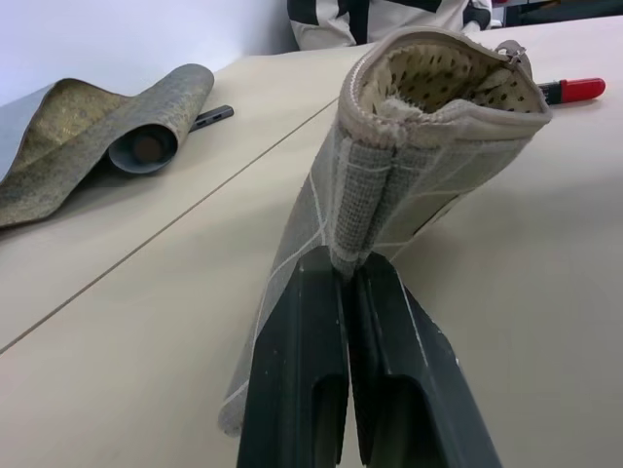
Comparing how far pixel (x=411, y=308) and pixel (x=99, y=257) are from the camera, the nearer is pixel (x=411, y=308).
The extra depth of pixel (x=152, y=92) over pixel (x=291, y=301) is 361 millimeters.
Pixel (x=332, y=341) sits 61 millimeters from the camera.
The distance between the lens and pixel (x=593, y=103) is 314 millimeters.
